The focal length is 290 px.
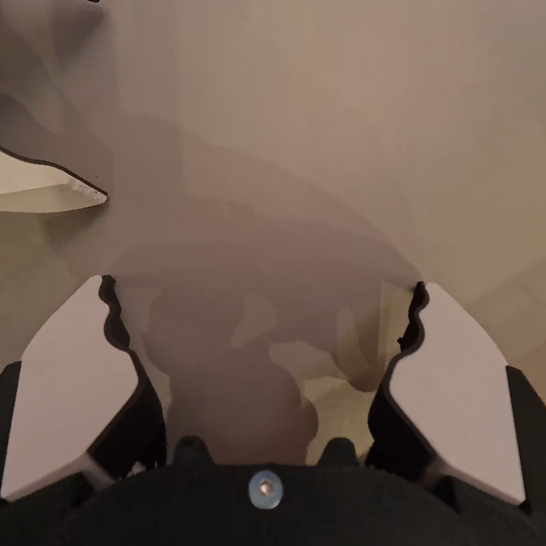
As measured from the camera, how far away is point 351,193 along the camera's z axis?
0.442 feet

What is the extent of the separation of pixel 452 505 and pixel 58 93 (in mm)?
191

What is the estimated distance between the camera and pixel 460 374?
0.07 m

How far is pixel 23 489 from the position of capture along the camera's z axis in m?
0.05

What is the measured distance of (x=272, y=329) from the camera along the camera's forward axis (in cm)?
13.5

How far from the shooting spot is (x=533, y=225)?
138mm

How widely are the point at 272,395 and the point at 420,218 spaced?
10.7cm

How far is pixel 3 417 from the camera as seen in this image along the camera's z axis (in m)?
0.06

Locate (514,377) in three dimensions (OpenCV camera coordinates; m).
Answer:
(0.062, 0.028, 0.075)

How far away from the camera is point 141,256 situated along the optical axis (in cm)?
13.2

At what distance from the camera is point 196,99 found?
0.13 meters

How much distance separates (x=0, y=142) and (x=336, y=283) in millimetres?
162

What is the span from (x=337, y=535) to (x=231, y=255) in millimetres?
107

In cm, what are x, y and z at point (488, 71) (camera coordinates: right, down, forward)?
(9.4, -8.7, 13.5)

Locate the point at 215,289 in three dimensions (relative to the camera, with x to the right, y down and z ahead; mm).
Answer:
(-27, 8, 133)

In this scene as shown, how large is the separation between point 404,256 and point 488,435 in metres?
0.09

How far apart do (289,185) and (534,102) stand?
114 mm

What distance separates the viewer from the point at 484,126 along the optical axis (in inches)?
5.35
